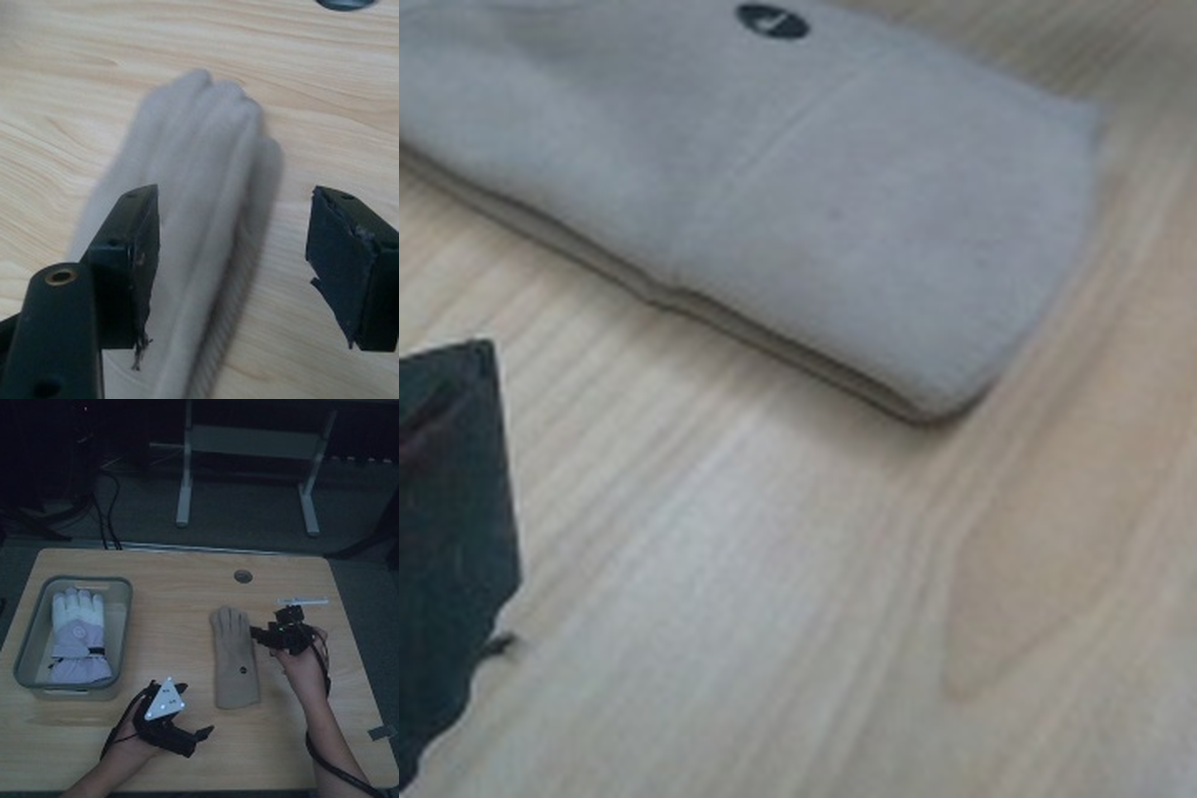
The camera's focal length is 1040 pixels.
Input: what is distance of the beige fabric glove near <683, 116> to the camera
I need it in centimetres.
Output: About 20.1 centimetres.
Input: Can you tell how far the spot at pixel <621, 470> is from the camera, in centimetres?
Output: About 17.3 centimetres.
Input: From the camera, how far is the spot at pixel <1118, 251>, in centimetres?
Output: About 20.4 centimetres.
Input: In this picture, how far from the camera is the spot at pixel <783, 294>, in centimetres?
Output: About 18.3 centimetres.
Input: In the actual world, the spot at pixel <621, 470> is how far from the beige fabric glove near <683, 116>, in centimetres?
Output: About 7.2 centimetres.
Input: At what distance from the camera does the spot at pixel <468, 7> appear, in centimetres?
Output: About 22.2 centimetres.
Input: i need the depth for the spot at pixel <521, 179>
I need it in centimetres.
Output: About 20.7 centimetres.
